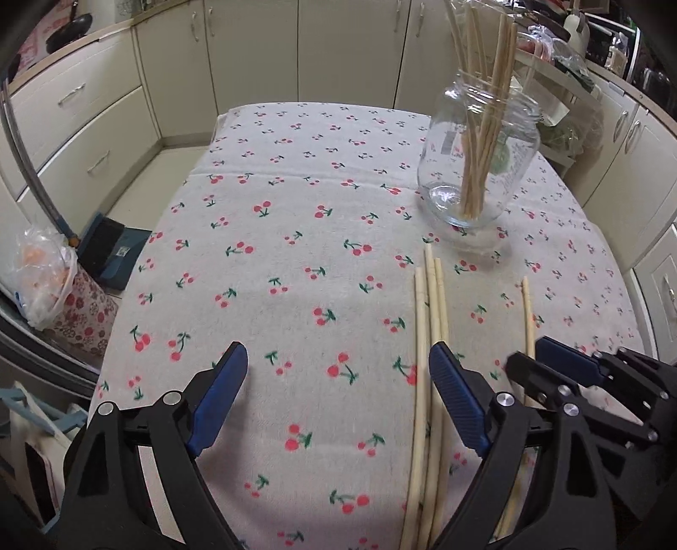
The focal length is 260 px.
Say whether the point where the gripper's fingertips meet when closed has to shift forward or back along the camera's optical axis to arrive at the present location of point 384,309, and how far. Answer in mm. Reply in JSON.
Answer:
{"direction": "forward", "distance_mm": 22}

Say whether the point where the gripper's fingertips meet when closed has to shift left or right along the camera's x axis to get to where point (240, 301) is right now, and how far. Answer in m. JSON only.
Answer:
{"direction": "left", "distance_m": 0.057}

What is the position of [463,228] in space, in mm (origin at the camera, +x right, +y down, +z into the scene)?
(107, -39, 199)

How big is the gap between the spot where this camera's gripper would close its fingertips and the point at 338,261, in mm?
59

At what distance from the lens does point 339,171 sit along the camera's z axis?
0.23 m

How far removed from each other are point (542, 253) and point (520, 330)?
9.9 cm

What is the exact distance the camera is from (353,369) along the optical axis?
0.13 meters

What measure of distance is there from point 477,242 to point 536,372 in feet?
0.39

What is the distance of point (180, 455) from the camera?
46 millimetres

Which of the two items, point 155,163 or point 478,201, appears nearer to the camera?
point 478,201

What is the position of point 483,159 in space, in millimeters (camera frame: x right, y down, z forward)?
(103, -81, 149)

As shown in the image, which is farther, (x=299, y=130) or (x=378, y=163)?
(x=299, y=130)

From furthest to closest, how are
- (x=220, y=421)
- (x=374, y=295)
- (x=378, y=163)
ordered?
(x=378, y=163) > (x=374, y=295) > (x=220, y=421)

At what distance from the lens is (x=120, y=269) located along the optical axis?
585 millimetres

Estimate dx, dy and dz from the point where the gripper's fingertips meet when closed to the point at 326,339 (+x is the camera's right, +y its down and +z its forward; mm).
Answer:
(-5, 0, 9)

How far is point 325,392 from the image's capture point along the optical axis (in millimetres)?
122

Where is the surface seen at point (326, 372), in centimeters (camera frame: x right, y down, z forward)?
(-0.5, 5.0, 12.9)

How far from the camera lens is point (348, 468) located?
10.0 cm

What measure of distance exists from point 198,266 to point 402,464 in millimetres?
170

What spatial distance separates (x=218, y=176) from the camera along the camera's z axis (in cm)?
21.3

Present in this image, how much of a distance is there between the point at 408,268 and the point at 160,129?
55.76 inches

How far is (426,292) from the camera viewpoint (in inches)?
6.36

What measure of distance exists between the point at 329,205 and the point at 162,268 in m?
0.14

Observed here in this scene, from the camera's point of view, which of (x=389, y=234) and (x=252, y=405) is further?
(x=389, y=234)

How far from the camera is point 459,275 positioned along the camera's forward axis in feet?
0.56

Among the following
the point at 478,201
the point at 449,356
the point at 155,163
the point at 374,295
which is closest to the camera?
the point at 449,356

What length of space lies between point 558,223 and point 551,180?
114 mm
